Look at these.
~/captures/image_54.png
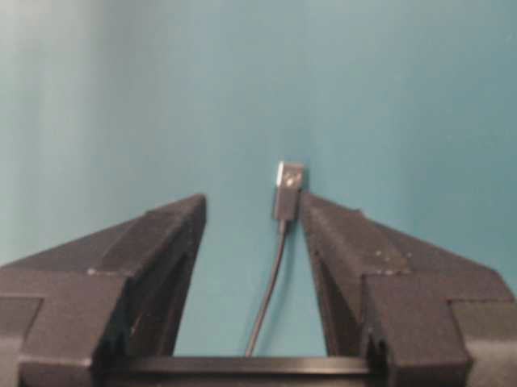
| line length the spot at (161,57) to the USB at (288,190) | 100 mm. |
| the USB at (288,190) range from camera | 267 mm. |
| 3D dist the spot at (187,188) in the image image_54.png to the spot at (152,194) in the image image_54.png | 19 mm. |
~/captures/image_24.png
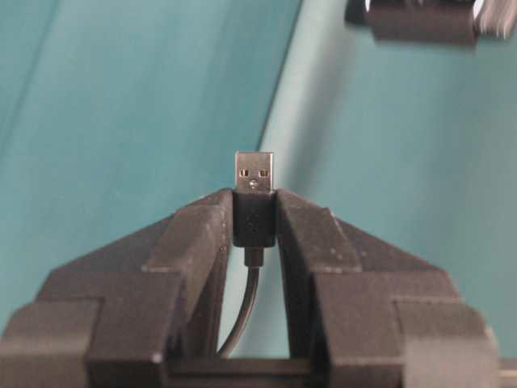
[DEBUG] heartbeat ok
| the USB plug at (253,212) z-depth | 158 mm. |
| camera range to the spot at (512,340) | 461 mm. |
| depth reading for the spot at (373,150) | 508 mm. |
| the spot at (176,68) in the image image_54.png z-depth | 283 mm. |
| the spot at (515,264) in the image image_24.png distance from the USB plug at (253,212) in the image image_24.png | 386 mm. |
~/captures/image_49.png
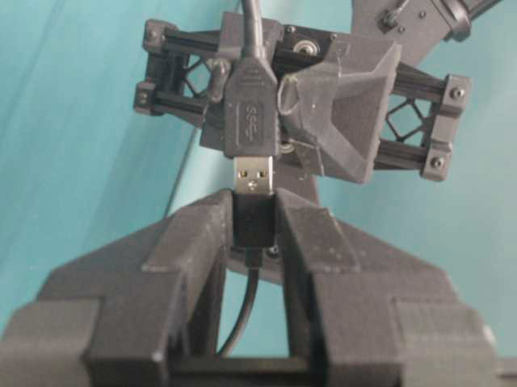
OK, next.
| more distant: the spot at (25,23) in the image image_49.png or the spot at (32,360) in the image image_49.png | The spot at (25,23) in the image image_49.png. |
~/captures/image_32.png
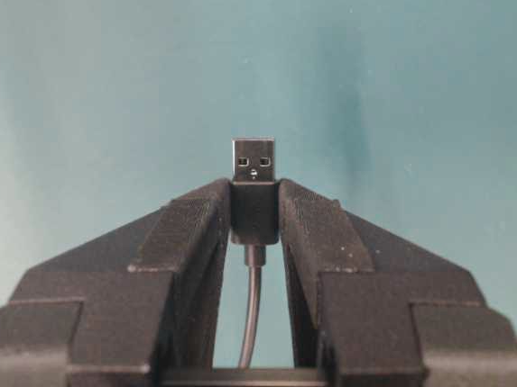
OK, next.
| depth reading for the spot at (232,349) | 228 mm. |
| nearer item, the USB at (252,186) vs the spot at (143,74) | The USB at (252,186). |
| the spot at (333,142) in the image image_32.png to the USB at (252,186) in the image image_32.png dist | 55 mm. |
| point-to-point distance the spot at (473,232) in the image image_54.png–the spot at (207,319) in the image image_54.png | 144 mm. |
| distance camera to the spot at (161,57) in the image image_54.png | 283 mm. |
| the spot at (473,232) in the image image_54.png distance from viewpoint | 270 mm. |
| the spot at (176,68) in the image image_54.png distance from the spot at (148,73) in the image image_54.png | 16 mm. |
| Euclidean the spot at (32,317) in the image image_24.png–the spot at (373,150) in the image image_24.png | 466 mm. |
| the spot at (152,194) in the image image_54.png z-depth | 274 mm. |
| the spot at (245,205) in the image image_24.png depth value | 158 mm. |
